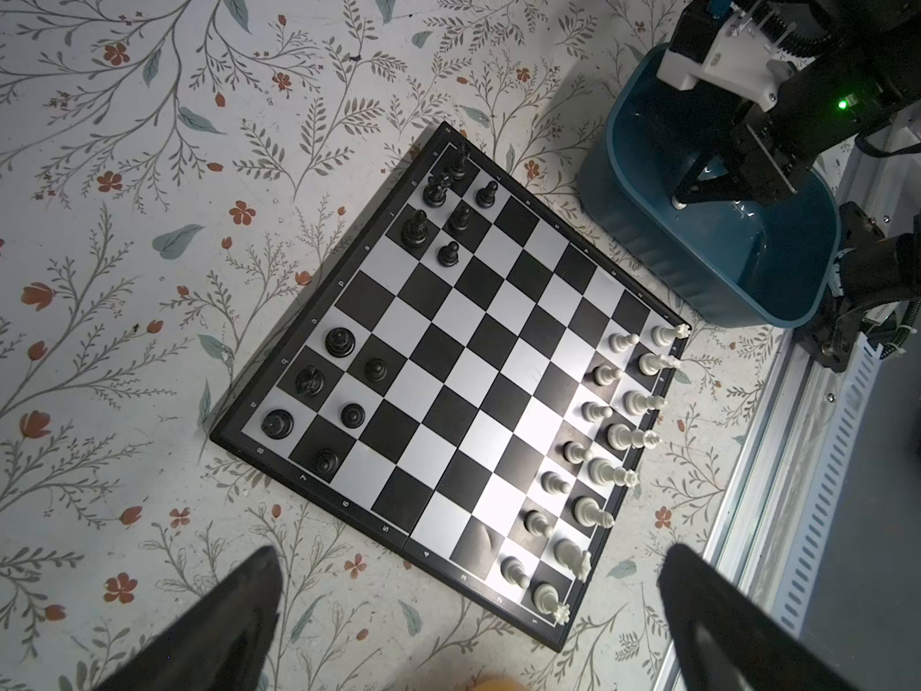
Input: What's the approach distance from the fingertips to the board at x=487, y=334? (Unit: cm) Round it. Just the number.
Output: 21
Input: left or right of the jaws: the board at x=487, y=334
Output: right
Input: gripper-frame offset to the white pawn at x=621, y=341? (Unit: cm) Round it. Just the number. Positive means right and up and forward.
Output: 13, -6, 23
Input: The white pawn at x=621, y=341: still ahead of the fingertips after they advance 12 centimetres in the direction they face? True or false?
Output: true
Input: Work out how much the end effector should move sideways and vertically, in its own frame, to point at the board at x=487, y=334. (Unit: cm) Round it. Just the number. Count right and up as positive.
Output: 2, -4
